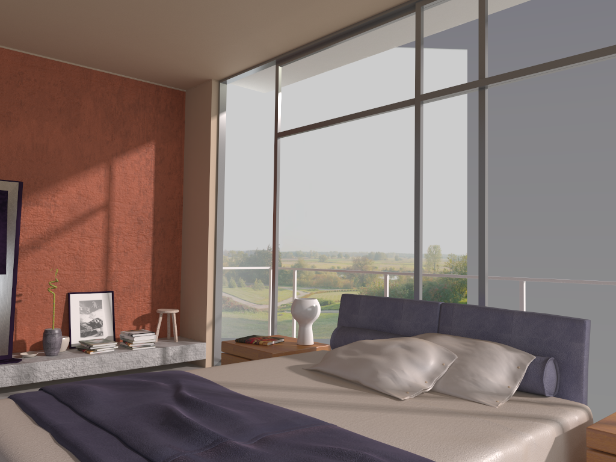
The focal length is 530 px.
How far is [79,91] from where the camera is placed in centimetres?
549

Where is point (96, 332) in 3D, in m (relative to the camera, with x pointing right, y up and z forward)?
(-2.17, -1.04, 5.47)

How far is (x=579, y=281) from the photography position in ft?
12.4

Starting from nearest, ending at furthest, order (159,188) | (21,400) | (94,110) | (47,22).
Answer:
(21,400) → (47,22) → (94,110) → (159,188)

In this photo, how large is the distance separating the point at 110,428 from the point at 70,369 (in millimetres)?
3239

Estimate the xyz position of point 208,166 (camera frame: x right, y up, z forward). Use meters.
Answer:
(-1.10, 0.71, 5.87)

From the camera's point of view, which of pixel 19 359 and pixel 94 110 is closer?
pixel 19 359

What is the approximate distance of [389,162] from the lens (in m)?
23.1

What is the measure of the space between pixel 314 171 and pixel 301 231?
2.68 m

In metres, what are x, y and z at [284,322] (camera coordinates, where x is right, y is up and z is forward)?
(-1.01, -3.89, 22.61)

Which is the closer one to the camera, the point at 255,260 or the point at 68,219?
the point at 68,219

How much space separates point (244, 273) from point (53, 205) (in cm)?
1745

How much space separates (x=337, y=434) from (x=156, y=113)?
4967 millimetres

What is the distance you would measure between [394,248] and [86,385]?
21.1m

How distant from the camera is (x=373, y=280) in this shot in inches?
901

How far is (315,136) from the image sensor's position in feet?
75.6

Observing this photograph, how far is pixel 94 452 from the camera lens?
5.63 feet

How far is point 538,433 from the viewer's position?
6.83ft

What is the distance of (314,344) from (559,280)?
6.07 feet

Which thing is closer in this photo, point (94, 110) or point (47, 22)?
point (47, 22)

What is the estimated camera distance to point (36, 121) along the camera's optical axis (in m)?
5.21

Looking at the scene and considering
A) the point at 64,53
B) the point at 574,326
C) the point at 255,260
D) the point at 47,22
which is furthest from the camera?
the point at 255,260

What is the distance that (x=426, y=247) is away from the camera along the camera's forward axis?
23055mm
